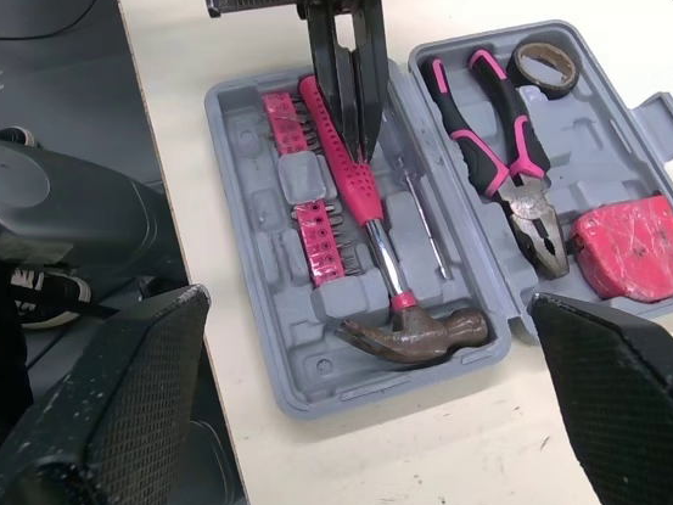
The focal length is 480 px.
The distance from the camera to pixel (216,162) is 11.2in.
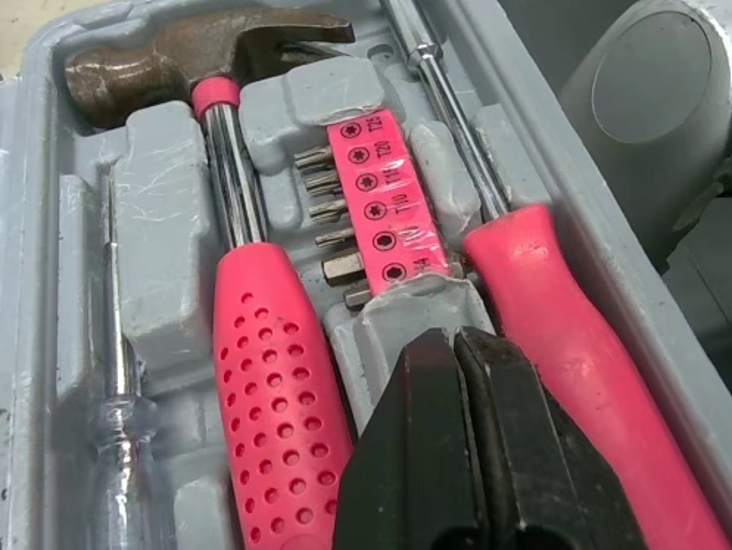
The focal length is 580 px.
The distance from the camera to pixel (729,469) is 3.2in.
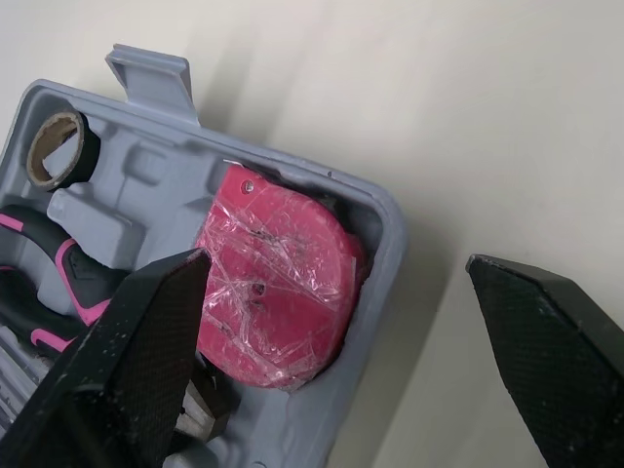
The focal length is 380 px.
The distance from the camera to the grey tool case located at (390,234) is 3.9in.
